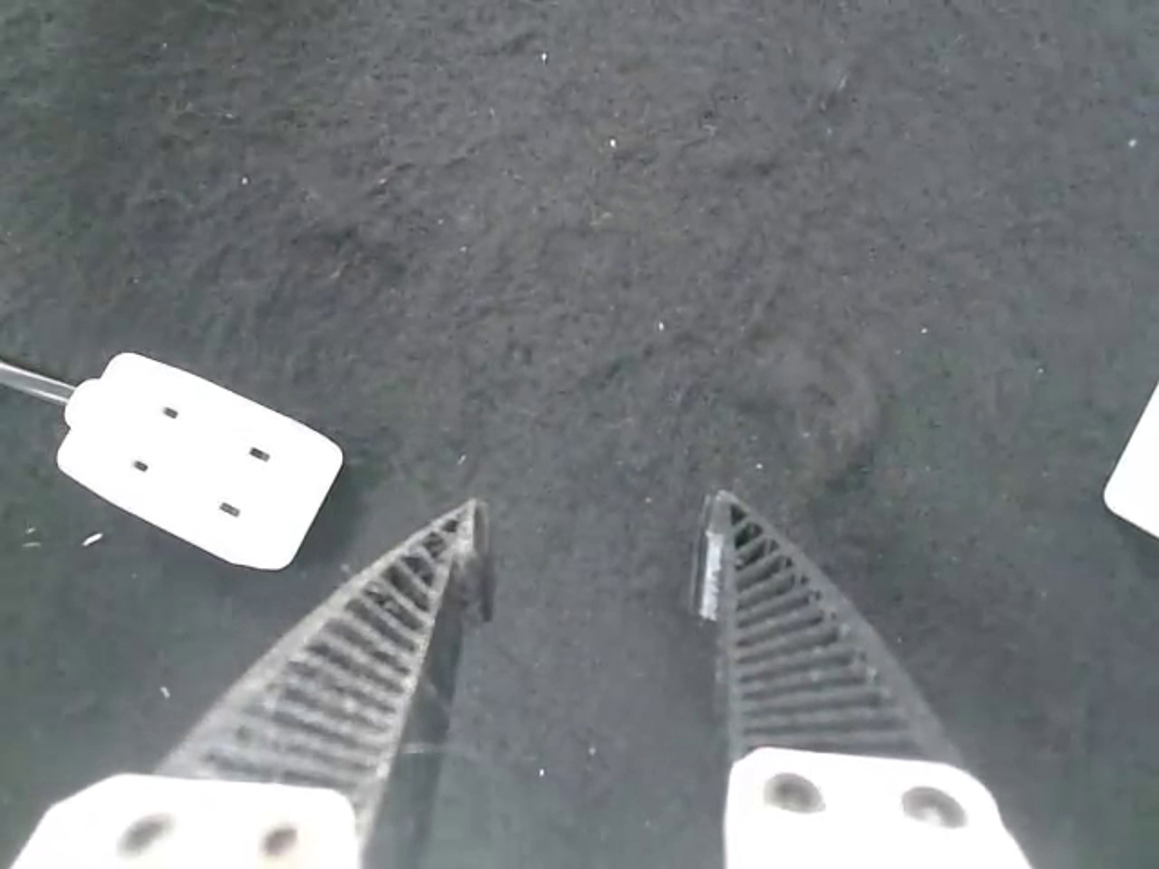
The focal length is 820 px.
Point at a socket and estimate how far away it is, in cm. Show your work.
Position in the image: (198, 457)
Edges: (123, 510), (191, 374)
Size in pixels = sqrt((191 - 123)**2 + (510 - 374)**2) = 152 px
Physical size ~ 3.0 cm
Distance from the camera = focal length * physical size / size in pixels = 820 * 3.0 / 152 = 16.2 cm
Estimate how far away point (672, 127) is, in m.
0.19
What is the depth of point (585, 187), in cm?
19.1
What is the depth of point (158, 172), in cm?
19.4
